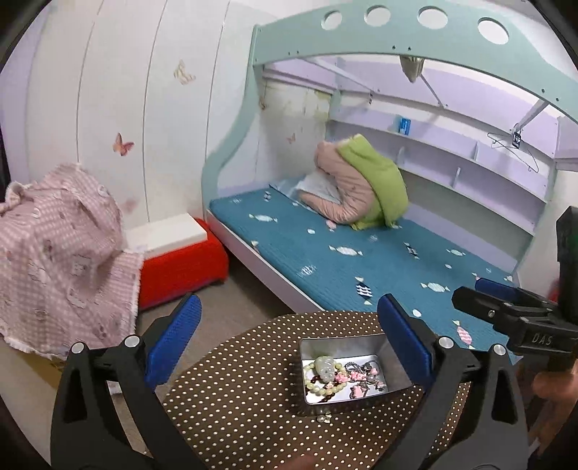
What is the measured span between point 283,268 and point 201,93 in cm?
107.2

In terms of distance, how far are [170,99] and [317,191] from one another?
1.075 meters

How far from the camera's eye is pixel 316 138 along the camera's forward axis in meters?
1.824

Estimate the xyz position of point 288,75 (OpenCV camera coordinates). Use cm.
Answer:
(-0.8, -112.7, 130.1)

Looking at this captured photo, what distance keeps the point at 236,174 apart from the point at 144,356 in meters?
1.505

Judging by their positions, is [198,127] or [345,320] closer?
[345,320]

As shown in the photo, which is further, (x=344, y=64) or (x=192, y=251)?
(x=344, y=64)

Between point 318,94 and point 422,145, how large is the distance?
0.936 meters

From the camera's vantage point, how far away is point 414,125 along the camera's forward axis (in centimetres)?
132.2

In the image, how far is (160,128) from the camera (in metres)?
0.973

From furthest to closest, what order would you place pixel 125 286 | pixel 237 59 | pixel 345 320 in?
pixel 237 59 > pixel 125 286 > pixel 345 320

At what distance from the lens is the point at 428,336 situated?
0.069m

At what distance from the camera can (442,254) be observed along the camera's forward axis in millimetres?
1162

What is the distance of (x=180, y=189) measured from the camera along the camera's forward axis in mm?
1235

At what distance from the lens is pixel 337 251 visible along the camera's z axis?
1092mm

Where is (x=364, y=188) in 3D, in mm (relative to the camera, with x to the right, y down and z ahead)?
(441, -257, 1229)

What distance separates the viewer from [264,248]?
3.419 ft

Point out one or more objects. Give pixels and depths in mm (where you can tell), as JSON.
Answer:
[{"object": "pale green jade pendant", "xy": [325, 366], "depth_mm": 276}, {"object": "tiny bead", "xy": [322, 418], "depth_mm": 210}, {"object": "beaded bracelet", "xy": [322, 391]}, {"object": "brown polka-dot cloth", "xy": [235, 380], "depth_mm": 254}, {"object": "silver metal tin", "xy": [397, 367]}]
